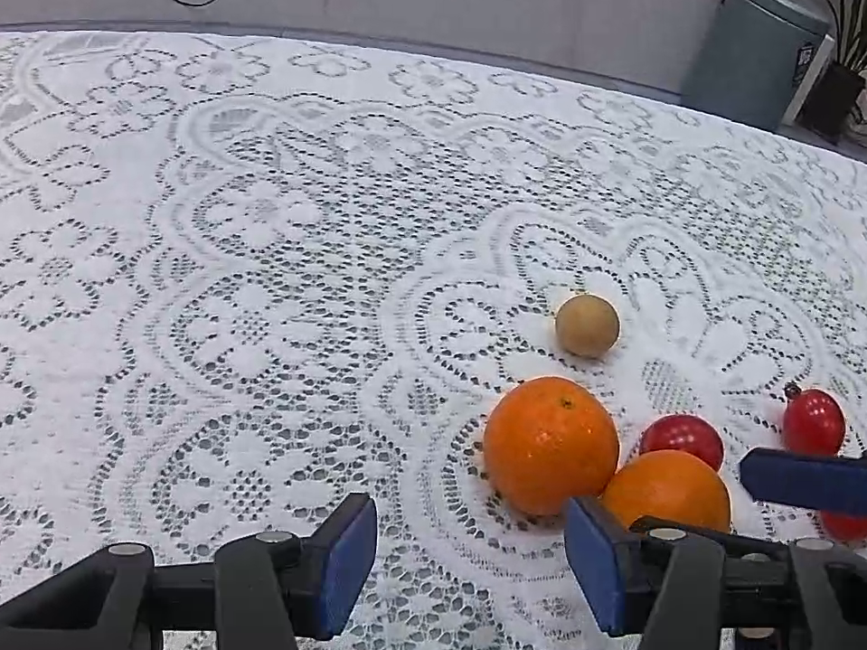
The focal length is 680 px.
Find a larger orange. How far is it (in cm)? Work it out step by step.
Position in the image: (548, 443)
Endpoints: (486, 472), (609, 416)
Apparent size = √((609 - 486)² + (472 - 416)²) = 135 px
Physical size ≈ 4.4 cm
Distance = focal length × physical size / apparent size = 680 × 4.4 / 135 = 22.2 cm
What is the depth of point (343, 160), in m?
0.346
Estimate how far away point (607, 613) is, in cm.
10.7
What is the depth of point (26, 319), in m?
0.229
